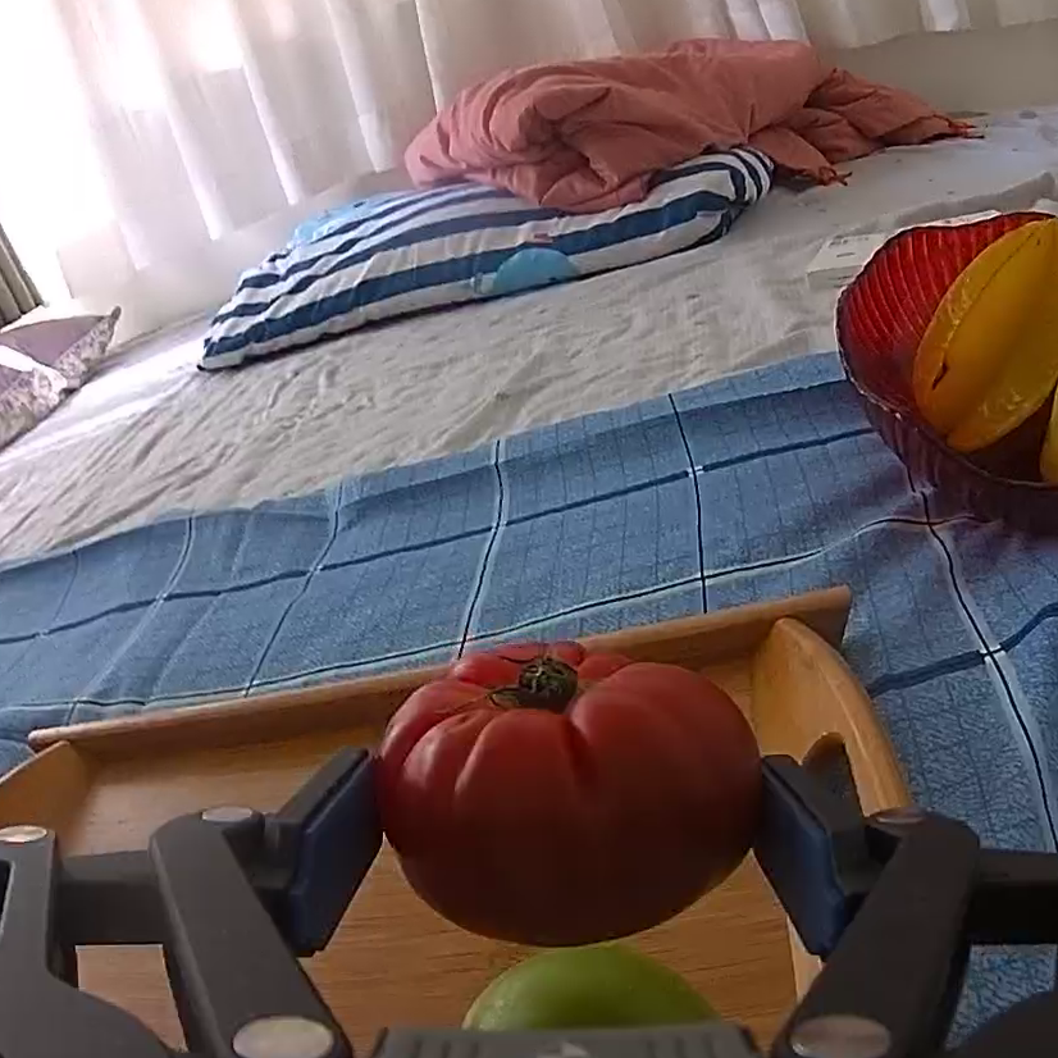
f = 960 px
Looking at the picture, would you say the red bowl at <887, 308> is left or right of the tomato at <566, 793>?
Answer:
right
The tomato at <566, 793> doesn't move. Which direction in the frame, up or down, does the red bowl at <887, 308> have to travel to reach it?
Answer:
down
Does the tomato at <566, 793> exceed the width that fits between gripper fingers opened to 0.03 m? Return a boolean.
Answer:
true
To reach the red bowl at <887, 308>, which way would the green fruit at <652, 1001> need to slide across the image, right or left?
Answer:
right
